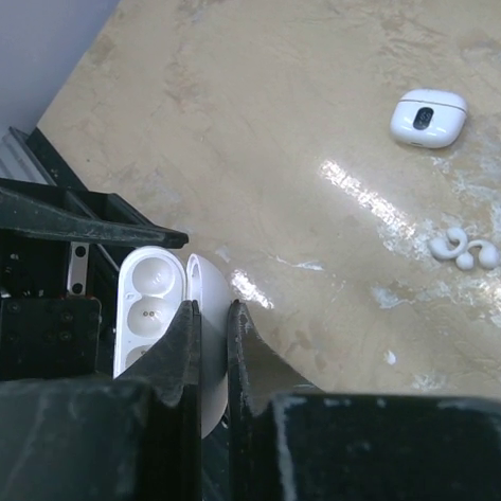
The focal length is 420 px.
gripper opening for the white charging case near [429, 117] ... 0.052 m
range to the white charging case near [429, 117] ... 0.325 m
